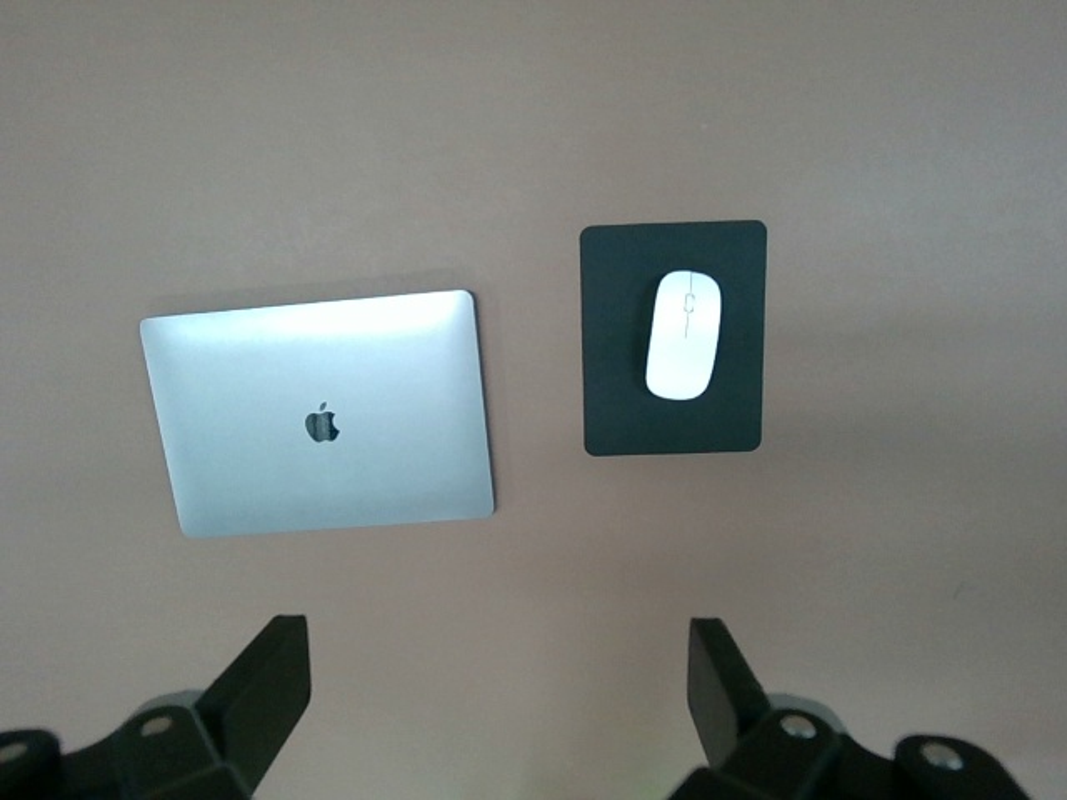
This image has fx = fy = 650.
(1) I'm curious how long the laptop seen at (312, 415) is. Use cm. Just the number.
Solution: 30.6
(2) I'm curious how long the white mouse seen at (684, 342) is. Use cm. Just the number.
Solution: 11.0
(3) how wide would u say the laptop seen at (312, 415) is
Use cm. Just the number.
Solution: 21.2
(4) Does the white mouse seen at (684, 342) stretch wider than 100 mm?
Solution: Nope.
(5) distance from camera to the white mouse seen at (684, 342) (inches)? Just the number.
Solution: 22.0
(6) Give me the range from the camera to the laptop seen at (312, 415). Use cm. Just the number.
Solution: 59.8
